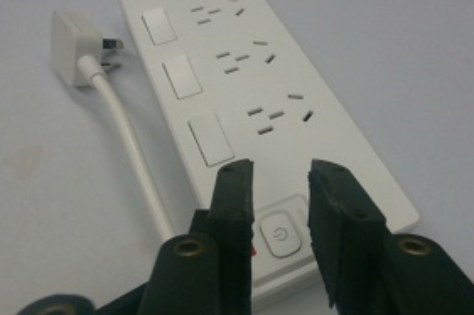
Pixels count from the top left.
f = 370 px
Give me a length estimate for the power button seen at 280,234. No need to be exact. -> 2 cm
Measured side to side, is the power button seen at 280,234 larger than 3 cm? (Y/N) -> N
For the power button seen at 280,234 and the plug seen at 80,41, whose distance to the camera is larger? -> the plug
